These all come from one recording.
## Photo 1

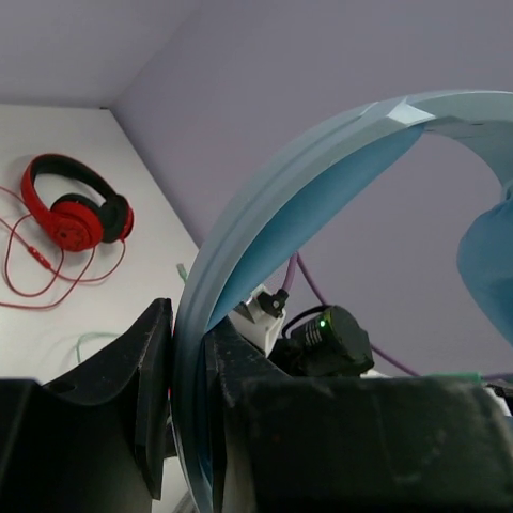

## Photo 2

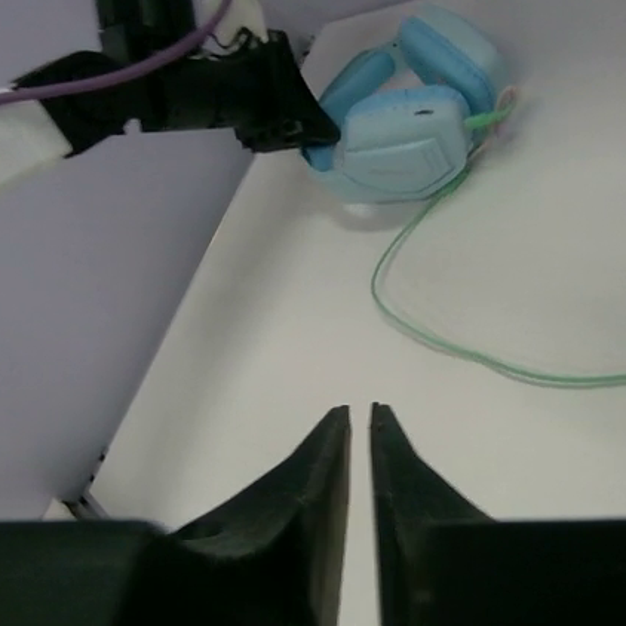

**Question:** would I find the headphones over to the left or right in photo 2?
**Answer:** Right.

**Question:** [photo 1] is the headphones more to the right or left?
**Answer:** Left.

